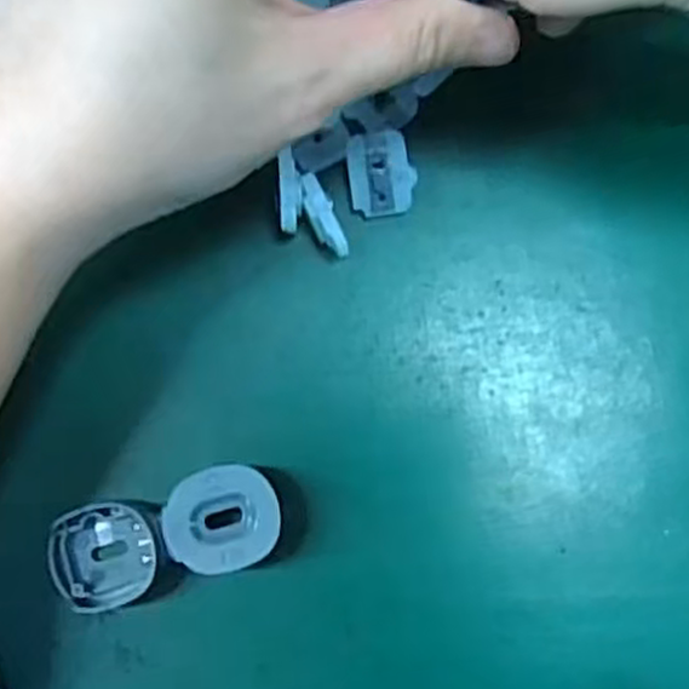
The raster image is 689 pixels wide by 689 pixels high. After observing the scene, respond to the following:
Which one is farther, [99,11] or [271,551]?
[271,551]

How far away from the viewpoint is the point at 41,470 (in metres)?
0.232

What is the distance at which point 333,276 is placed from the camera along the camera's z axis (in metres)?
0.243

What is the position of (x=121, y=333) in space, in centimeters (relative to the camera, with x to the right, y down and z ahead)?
(-5.8, -0.3, 23.5)

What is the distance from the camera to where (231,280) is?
23.9 cm

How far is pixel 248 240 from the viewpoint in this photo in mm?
239

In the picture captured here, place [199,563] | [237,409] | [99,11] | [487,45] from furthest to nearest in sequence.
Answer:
1. [237,409]
2. [199,563]
3. [487,45]
4. [99,11]

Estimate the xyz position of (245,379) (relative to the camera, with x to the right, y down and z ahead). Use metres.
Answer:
(-0.027, 0.009, 0.240)

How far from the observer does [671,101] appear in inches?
9.50

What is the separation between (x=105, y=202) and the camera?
0.173 meters

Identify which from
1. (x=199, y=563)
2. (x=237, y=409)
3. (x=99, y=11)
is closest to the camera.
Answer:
(x=99, y=11)

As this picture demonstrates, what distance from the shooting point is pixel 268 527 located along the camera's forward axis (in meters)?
0.217

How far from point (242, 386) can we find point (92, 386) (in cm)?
3.9

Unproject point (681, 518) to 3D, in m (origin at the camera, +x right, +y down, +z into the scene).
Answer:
(0.093, 0.048, 0.246)

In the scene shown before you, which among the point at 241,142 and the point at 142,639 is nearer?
the point at 241,142

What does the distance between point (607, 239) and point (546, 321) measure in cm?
2.8

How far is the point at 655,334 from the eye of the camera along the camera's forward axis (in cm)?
25.0

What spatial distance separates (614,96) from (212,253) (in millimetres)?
118

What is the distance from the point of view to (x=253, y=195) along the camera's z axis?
0.779 feet

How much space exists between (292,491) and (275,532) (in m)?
0.015

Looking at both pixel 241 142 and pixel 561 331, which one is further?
pixel 561 331

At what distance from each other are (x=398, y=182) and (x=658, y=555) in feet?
0.410

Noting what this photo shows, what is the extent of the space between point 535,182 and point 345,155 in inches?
2.16
